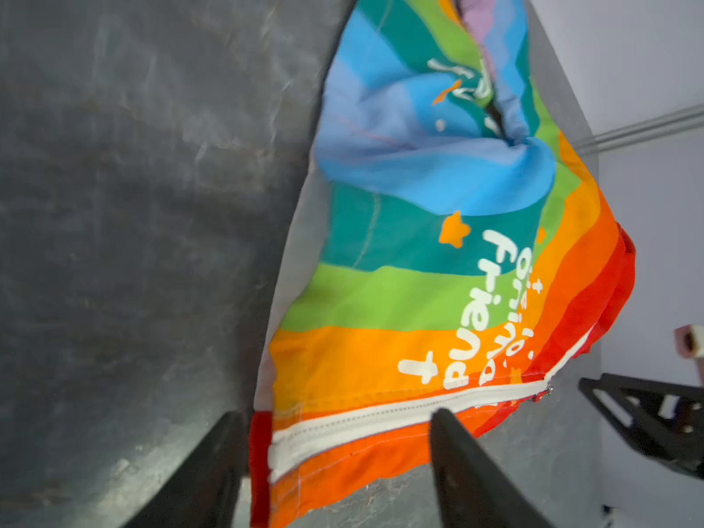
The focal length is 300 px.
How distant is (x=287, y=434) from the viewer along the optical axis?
4.84 inches

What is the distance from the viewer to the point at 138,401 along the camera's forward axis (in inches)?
4.13

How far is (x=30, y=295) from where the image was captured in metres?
0.086

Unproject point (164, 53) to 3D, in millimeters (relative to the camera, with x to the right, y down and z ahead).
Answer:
(-77, -80, 115)

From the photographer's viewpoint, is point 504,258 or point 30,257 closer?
point 30,257

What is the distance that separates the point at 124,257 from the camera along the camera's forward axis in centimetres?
10.3

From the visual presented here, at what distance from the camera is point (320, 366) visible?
0.137 m

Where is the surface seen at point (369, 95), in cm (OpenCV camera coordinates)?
(1.0, -9.6, 18.1)

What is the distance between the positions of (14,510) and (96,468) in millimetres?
20

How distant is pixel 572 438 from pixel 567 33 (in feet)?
1.943

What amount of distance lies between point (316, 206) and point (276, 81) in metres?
0.063

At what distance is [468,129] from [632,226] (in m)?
0.669

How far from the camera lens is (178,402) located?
0.114 meters

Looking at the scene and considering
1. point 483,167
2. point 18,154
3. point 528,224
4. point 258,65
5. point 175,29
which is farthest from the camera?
point 528,224

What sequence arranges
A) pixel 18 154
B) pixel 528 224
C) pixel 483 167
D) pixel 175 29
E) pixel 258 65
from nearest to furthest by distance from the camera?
1. pixel 18 154
2. pixel 175 29
3. pixel 258 65
4. pixel 483 167
5. pixel 528 224

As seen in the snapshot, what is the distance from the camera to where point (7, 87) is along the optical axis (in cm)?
8.4

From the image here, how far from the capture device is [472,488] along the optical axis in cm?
6.7

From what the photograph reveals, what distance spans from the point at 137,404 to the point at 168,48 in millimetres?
132

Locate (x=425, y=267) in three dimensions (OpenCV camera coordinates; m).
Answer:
(0.041, 0.002, 0.171)

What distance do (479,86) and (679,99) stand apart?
672mm

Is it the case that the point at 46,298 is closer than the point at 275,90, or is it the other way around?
the point at 46,298

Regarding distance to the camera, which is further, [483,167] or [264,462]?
[483,167]

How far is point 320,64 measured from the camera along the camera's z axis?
169 millimetres
